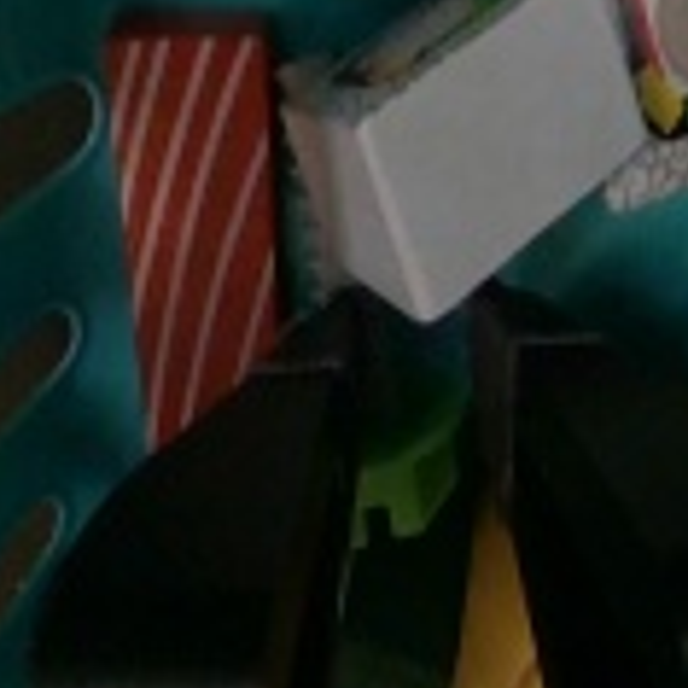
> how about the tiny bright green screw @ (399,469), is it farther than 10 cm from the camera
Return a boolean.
True
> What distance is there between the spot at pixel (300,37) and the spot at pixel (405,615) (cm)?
~7.5 cm
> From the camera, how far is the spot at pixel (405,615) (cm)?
~15.7 cm
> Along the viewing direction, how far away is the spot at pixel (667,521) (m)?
~0.083 m
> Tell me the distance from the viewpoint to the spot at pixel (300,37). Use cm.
~15.2 cm
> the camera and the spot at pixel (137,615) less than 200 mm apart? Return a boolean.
True
